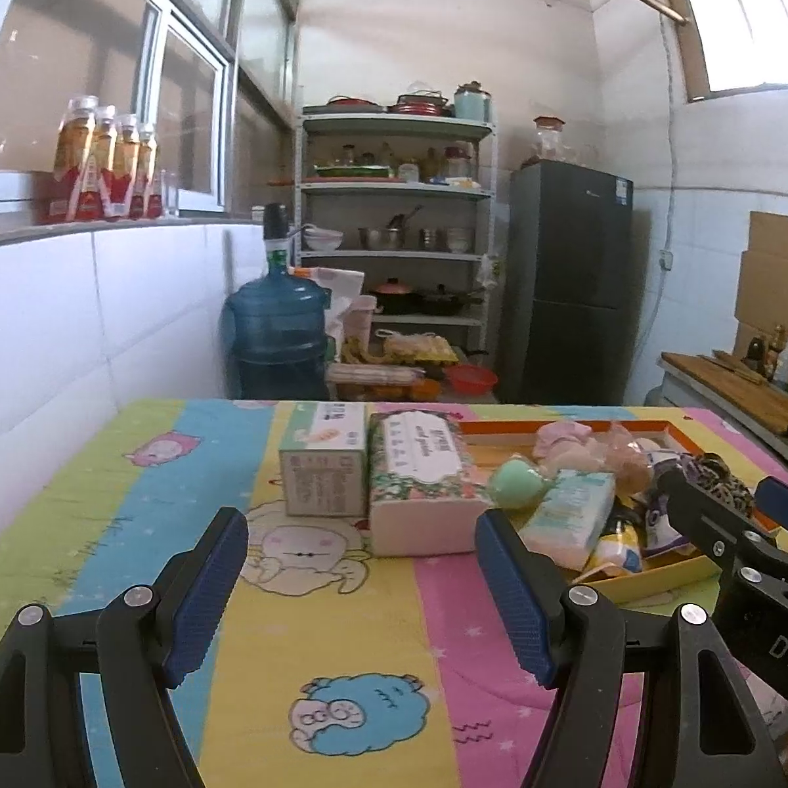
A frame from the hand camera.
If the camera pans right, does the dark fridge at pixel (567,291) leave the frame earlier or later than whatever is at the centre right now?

later

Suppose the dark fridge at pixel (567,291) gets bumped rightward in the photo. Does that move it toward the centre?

no

